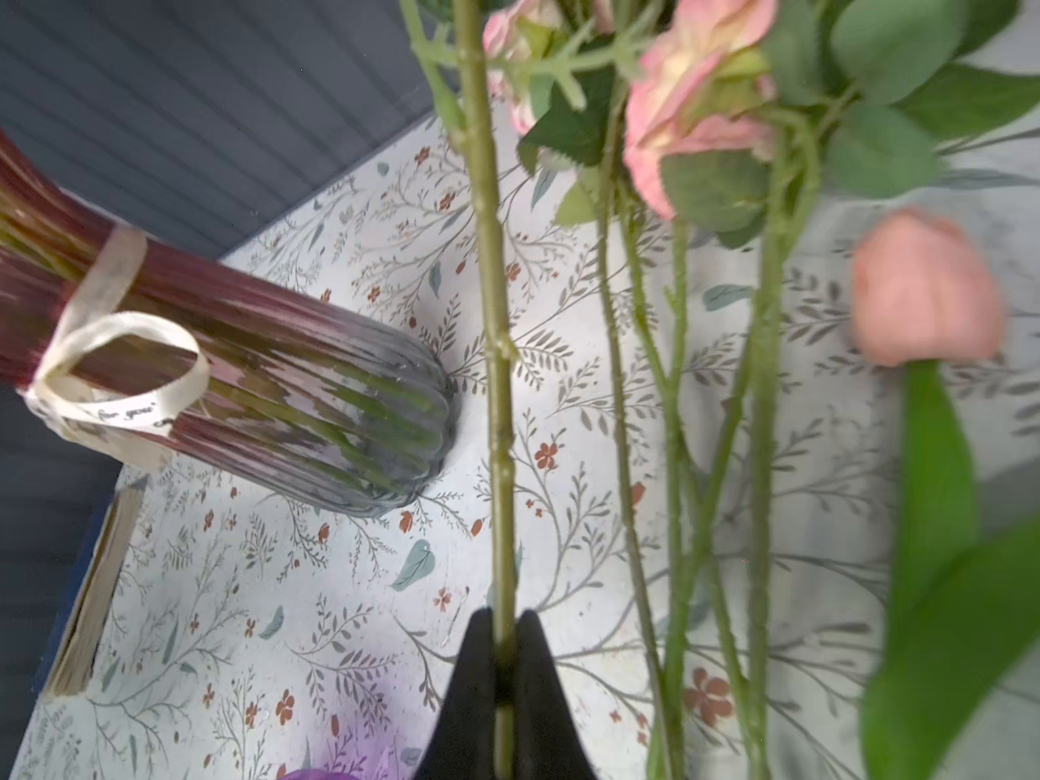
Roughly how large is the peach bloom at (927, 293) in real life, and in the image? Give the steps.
True span ≈ 4.1 cm
Edges: (921, 212), (933, 358)
Span in pixels = sqrt((933 - 921)^2 + (358 - 212)^2) = 146 px
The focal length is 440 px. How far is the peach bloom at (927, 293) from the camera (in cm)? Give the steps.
Depth = focal length * true span / span in pixels = 440 * 4.1 / 146 = 12.4 cm
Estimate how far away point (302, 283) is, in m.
0.44
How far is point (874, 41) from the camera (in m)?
0.15
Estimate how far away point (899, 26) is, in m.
0.15
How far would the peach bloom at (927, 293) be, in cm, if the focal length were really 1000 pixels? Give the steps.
Depth = focal length * true span / span in pixels = 1000 * 4.1 / 146 = 28.1 cm
